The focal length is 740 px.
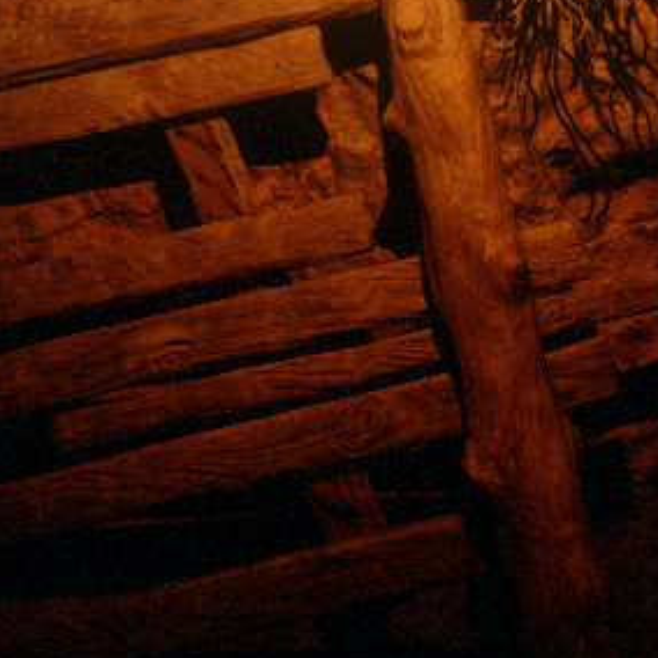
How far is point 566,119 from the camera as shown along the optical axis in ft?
10.6

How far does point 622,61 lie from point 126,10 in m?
2.16

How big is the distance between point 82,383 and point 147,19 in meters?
1.47

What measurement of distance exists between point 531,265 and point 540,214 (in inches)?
19.5

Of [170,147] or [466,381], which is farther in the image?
[170,147]

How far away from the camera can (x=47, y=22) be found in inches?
121

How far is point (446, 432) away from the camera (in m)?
3.08

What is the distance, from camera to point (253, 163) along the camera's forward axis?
11.5 ft

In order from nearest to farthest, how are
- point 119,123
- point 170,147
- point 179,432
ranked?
point 119,123 → point 170,147 → point 179,432

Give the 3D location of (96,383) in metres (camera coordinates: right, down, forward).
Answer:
(-0.88, 0.17, 3.22)

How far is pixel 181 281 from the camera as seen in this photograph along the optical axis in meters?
3.12

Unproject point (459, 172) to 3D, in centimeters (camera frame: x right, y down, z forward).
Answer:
(49, -59, 268)

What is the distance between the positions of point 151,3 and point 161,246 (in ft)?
3.27

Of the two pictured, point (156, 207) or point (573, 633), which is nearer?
point (573, 633)

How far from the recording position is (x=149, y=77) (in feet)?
9.98

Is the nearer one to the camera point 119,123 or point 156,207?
point 119,123

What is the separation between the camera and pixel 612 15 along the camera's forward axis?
2989mm

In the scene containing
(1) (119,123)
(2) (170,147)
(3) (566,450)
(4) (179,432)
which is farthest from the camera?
(4) (179,432)

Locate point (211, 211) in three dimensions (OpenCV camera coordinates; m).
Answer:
(-0.47, -0.51, 3.17)

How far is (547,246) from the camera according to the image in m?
2.94

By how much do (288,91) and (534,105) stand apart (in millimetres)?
1132

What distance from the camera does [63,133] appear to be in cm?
312

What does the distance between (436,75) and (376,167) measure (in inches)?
35.3
